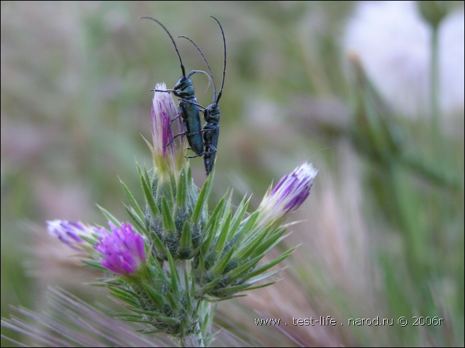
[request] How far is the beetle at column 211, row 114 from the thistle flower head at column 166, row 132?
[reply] About 16 mm.
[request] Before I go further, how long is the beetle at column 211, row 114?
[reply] About 25 mm.
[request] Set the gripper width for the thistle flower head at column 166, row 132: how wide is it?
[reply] About 5 mm.
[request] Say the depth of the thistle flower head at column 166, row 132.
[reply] About 112 mm.
